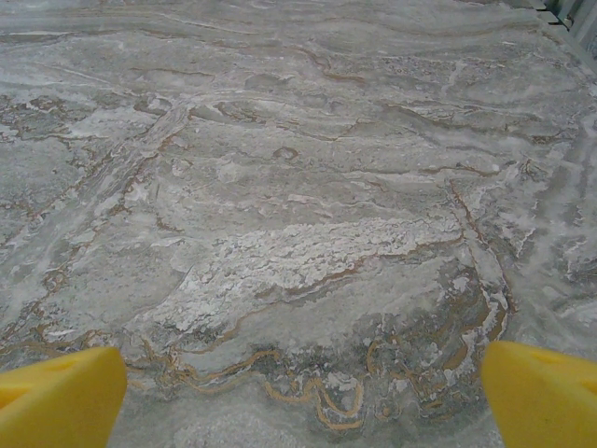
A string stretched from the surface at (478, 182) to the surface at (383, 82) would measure 11 cm.
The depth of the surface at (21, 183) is 21 cm.
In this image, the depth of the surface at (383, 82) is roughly 27 cm.
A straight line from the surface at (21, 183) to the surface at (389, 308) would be 21 cm long.
